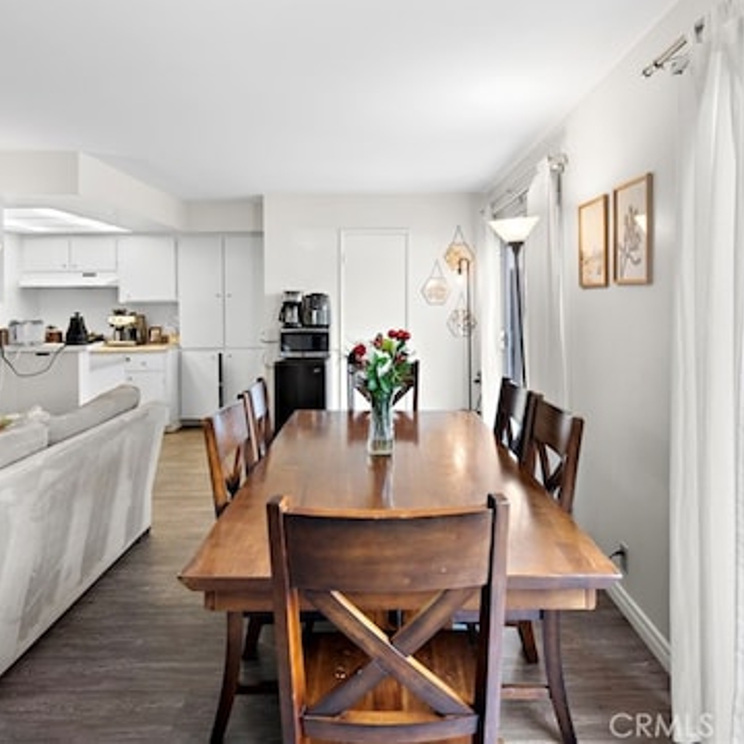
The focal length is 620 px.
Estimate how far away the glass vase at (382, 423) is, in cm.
235.2
